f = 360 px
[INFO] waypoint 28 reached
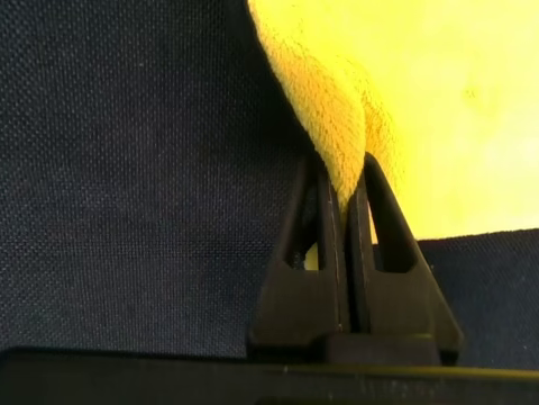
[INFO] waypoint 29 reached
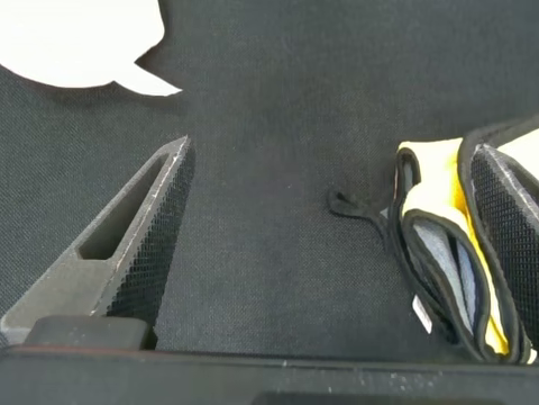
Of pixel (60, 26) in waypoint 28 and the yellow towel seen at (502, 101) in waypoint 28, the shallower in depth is pixel (60, 26) in waypoint 28.
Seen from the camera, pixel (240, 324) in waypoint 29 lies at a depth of 24.9 centimetres.
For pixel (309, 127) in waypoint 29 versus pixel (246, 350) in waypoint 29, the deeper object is pixel (309, 127) in waypoint 29.
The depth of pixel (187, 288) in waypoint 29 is 25.2 centimetres.
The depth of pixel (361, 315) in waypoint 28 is 8.0 centimetres.
